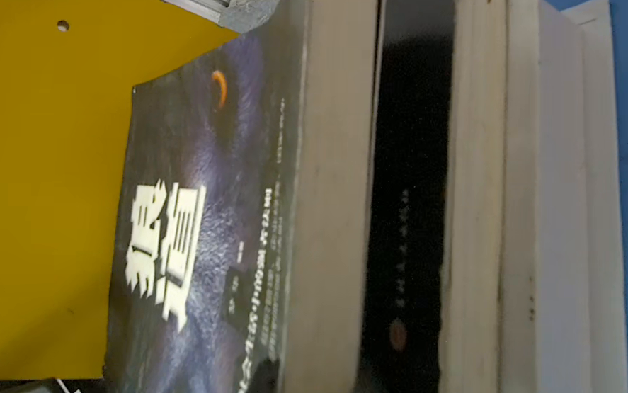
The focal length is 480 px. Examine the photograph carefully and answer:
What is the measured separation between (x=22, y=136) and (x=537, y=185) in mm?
237

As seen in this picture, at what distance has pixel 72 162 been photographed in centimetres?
25.2

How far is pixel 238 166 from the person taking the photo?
4.81 inches

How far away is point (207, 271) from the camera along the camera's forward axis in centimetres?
13.4

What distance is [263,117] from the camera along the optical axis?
0.353 ft

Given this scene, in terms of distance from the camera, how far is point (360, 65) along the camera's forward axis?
8.6 cm

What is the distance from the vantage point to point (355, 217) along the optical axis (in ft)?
0.283

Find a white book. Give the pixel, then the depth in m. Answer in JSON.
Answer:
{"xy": [558, 223], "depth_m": 0.127}

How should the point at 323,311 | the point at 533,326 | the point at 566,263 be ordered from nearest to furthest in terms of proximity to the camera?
the point at 323,311 → the point at 533,326 → the point at 566,263

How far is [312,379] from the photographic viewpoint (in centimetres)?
8.4

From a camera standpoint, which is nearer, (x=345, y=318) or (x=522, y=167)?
(x=345, y=318)

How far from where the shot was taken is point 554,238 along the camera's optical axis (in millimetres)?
125

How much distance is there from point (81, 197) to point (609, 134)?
240 millimetres

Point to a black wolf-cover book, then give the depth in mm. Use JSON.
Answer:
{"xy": [197, 223], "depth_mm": 147}

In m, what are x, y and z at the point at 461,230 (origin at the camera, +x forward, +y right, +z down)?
(0.104, 0.031, 0.006)

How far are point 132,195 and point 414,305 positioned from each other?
0.567 ft

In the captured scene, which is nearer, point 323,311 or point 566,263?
point 323,311

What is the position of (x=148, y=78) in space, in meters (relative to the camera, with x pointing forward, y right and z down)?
(0.275, -0.098, -0.067)

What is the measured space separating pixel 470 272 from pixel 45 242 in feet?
0.719
